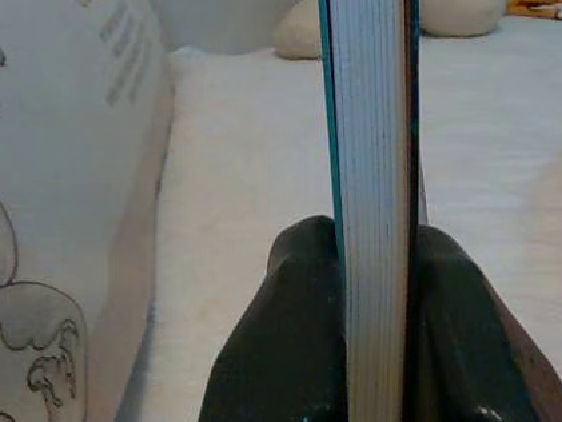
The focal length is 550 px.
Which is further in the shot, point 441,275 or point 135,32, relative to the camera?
point 135,32

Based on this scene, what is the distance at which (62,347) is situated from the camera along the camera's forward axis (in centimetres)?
25.6

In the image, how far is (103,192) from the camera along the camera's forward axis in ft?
1.381

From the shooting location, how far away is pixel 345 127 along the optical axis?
2.82 inches

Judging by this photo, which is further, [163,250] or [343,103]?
[163,250]

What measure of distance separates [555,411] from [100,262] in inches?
12.57

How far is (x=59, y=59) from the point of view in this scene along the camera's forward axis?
17.36 inches

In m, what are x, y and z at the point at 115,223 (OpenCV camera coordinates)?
(-0.122, 0.009, 0.416)

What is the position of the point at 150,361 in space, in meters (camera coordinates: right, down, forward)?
(-0.092, 0.106, 0.397)

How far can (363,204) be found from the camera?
0.239 ft

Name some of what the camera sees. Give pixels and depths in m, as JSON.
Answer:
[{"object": "white bed", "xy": [238, 179], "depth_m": 0.616}, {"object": "book", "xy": [369, 139], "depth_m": 0.071}, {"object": "patterned cushion", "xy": [11, 179], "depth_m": 0.301}]

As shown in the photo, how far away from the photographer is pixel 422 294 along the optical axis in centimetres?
7.5

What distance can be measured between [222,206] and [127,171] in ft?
0.347

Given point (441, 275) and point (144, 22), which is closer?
point (441, 275)

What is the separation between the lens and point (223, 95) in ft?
2.847

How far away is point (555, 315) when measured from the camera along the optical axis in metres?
0.385

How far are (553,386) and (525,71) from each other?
0.882 metres

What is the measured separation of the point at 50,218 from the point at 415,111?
284 mm
